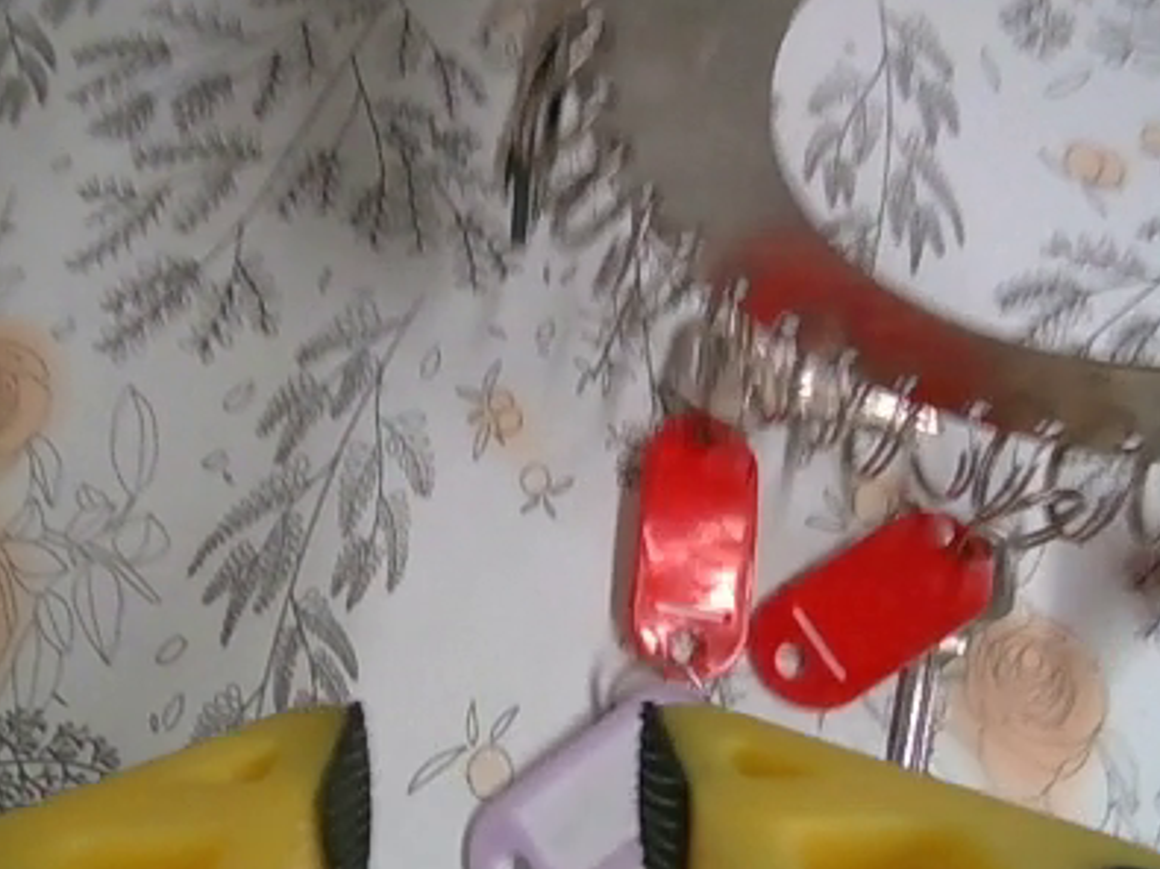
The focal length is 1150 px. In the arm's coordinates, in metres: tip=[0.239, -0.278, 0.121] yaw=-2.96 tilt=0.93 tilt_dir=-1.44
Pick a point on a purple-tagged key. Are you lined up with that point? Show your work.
Purple-tagged key: pixel (550, 849)
Spot straight below the gripper: (469, 840)
Offset right in the picture ~ 0.013 m
Offset up in the picture ~ -0.002 m
Picture right, in the arm's axes = (cos(yaw), sin(yaw)) = (cos(-2.96), sin(-2.96)) = (-0.984, -0.181)
Picture up, in the arm's axes = (-sin(yaw), cos(yaw)) = (0.181, -0.984)
Move = offset right * picture right + offset up * picture up = 0.013 * (-0.984, -0.181) + (-0.002) * (0.181, -0.984) = (-0.013, 0.000) m
New position = tip + move = (0.239, -0.278) + (-0.013, 0.000) = (0.226, -0.278) m
Distance to move = sqrt((-0.013)**2 + 0.000**2) = 0.013 m
Lined up (within 0.02 m)? 0.013 < 0.02, so yes
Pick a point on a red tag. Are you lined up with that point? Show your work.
Red tag: pixel (870, 609)
Spot straight below the gripper: (469, 840)
Offset right in the picture ~ 0.072 m
Offset up in the picture ~ 0.037 m
Picture right, in the arm's axes = (cos(yaw), sin(yaw)) = (cos(-2.96), sin(-2.96)) = (-0.984, -0.181)
Picture up, in the arm's axes = (-sin(yaw), cos(yaw)) = (0.181, -0.984)
Move = offset right * picture right + offset up * picture up = 0.072 * (-0.984, -0.181) + 0.037 * (0.181, -0.984) = (-0.064, -0.049) m
New position = tip + move = (0.239, -0.278) + (-0.064, -0.049) = (0.175, -0.327) m
Distance to move = sqrt((-0.064)**2 + (-0.049)**2) = 0.081 m
Lined up (within 0.02 m)? 0.081 >= 0.02, so no
